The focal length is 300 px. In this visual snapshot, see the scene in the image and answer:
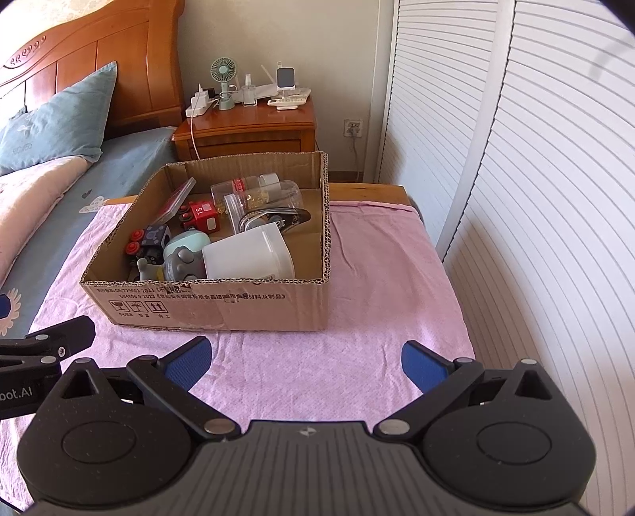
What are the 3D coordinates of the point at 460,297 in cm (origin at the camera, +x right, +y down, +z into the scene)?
(34.8, 5.8, 62.0)

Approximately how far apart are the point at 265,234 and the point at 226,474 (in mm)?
267

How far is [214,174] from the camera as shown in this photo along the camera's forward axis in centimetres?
41.6

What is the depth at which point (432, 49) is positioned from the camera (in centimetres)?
61.6

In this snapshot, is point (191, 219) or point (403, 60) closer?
point (191, 219)

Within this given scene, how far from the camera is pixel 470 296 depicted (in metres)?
0.574

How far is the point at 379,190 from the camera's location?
46.6 centimetres

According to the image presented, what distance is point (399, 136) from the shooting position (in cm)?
102.6

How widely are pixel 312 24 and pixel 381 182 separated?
801 mm

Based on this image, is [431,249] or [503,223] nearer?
[431,249]

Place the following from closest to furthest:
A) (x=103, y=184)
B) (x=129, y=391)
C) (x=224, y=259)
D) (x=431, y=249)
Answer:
1. (x=129, y=391)
2. (x=224, y=259)
3. (x=431, y=249)
4. (x=103, y=184)

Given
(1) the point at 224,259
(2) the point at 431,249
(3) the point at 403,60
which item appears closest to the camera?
(1) the point at 224,259

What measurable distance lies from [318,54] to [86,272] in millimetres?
1186

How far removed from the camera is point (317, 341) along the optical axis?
284 mm

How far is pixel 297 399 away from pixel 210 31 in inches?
50.85

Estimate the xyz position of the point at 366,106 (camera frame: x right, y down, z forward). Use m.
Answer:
(0.251, -0.745, 1.158)

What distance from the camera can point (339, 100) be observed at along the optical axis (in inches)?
44.76

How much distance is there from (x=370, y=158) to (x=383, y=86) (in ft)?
1.209

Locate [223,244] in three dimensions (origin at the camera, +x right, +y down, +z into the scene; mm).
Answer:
(-90, -29, 296)

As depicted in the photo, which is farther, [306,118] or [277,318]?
[306,118]

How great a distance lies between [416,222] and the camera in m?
0.406

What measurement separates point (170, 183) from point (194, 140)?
21.14 inches

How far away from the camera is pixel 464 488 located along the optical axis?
36 millimetres
